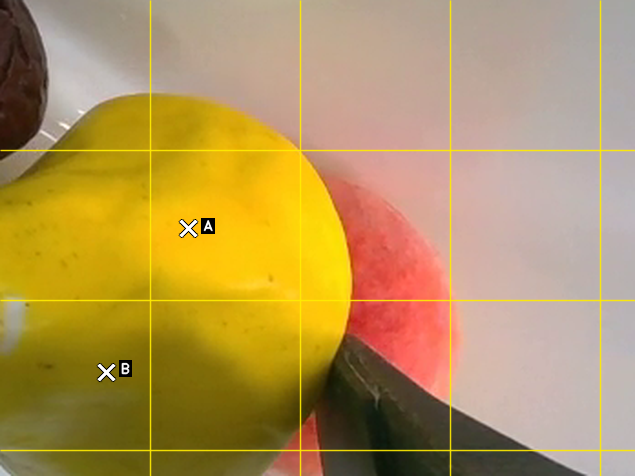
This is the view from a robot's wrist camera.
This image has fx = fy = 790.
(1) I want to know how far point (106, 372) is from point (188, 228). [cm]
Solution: 2.3
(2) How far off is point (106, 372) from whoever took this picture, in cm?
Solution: 10.0
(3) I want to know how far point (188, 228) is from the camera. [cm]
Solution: 10.8
